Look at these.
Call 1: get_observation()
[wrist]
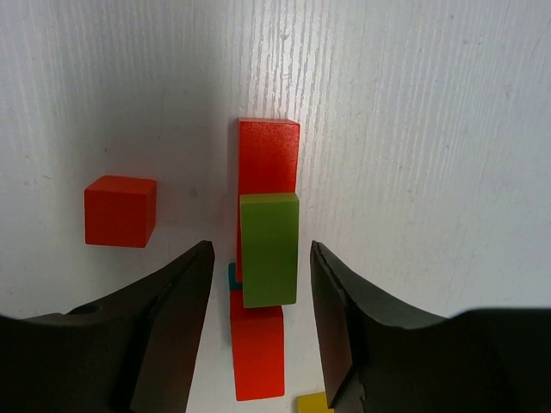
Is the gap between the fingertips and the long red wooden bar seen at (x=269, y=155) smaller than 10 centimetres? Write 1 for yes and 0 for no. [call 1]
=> 1
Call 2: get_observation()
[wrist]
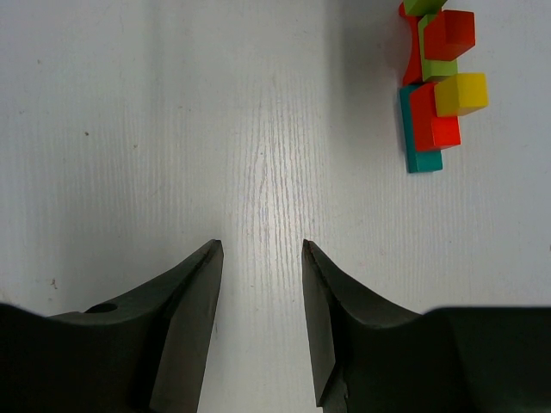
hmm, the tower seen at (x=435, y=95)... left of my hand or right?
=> right
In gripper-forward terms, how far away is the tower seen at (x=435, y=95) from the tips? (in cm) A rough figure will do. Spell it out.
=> fifteen centimetres
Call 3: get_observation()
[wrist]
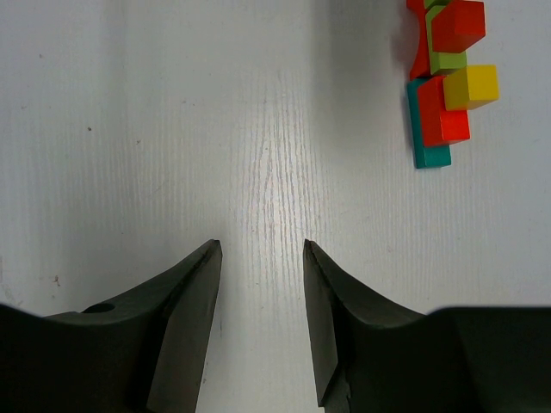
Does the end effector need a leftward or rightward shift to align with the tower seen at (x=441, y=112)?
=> right
